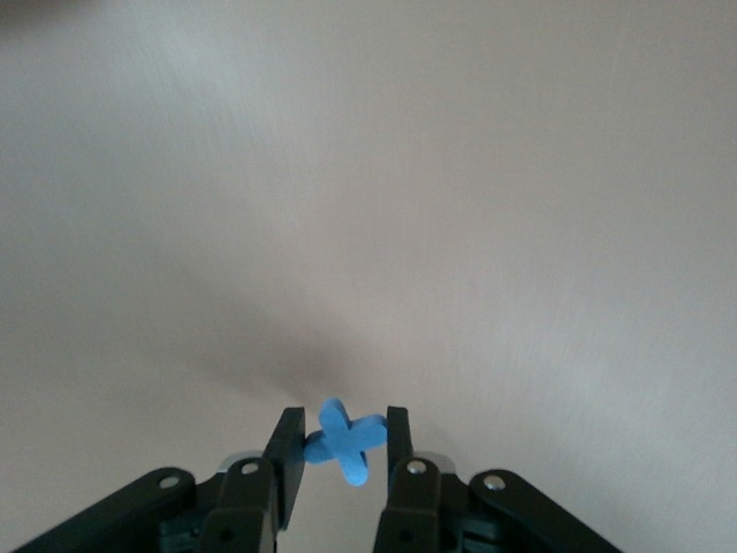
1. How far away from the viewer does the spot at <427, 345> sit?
Around 0.20 meters.
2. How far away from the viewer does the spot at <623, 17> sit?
Around 0.19 meters.
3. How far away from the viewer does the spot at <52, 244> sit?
Around 0.19 meters.
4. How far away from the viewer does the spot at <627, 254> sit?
Around 0.20 meters.
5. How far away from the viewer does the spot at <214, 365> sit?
Around 0.20 meters.
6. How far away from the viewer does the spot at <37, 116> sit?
Around 0.19 meters.
